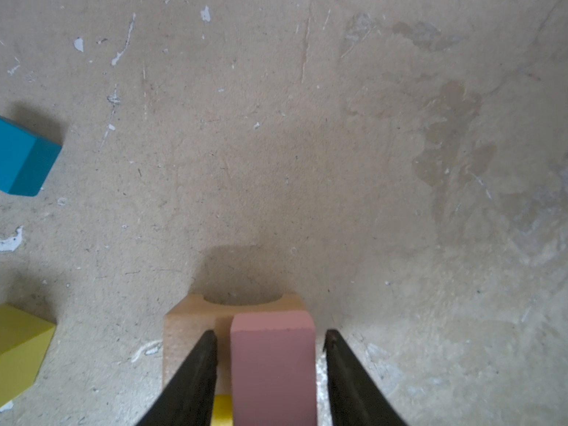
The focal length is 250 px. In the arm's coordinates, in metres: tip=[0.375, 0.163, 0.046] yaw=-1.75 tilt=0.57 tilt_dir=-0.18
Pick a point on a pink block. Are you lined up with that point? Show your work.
Pink block: pixel (271, 366)
Going straight down, the gripper lands at: (267, 346)
Error right in the picture ≈ 0.002 m
Error up in the picture ≈ -0.003 m
Picture right, in the arm's axes = (cos(yaw), sin(yaw)) = (cos(-1.75), sin(-1.75)) = (-0.178, -0.984)
Picture up, in the arm's axes = (-sin(yaw), cos(yaw)) = (0.984, -0.178)
Move = error right * picture right + error up * picture up = 0.002 * (-0.178, -0.984) + (-0.003) * (0.984, -0.178) = (-0.003, -0.001) m
Target = tip + move = (0.375, 0.163) + (-0.003, -0.001) = (0.372, 0.162) m
Length of the move = sqrt((-0.003)^2 + (-0.001)^2) = 0.003 m
Lined up (within 0.02 m)? 0.003 < 0.02, so yes
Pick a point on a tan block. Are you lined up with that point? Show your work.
Tan block: pixel (186, 329)
Going straight down, the gripper lands at: (267, 346)
Error right in the picture ≈ -0.032 m
Error up in the picture ≈ 0.004 m
Picture right, in the arm's axes = (cos(yaw), sin(yaw)) = (cos(-1.75), sin(-1.75)) = (-0.178, -0.984)
Picture up, in the arm's axes = (-sin(yaw), cos(yaw)) = (0.984, -0.178)
Move = error right * picture right + error up * picture up = -0.032 * (-0.178, -0.984) + 0.004 * (0.984, -0.178) = (0.010, 0.031) m
Target = tip + move = (0.375, 0.163) + (0.010, 0.031) = (0.385, 0.194) m
Length of the move = sqrt(0.010^2 + 0.031^2) = 0.033 m
Lined up (within 0.02 m)? 0.033 >= 0.02, so no
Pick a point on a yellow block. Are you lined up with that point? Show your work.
Yellow block: pixel (222, 407)
Going straight down, the gripper lands at: (267, 346)
Error right in the picture ≈ -0.018 m
Error up in the picture ≈ -0.024 m
Picture right, in the arm's axes = (cos(yaw), sin(yaw)) = (cos(-1.75), sin(-1.75)) = (-0.178, -0.984)
Picture up, in the arm's axes = (-sin(yaw), cos(yaw)) = (0.984, -0.178)
Move = error right * picture right + error up * picture up = -0.018 * (-0.178, -0.984) + (-0.024) * (0.984, -0.178) = (-0.020, 0.022) m
Target = tip + move = (0.375, 0.163) + (-0.020, 0.022) = (0.355, 0.185) m
Length of the move = sqrt((-0.020)^2 + 0.022^2) = 0.030 m
Lined up (within 0.02 m)? 0.030 >= 0.02, so no
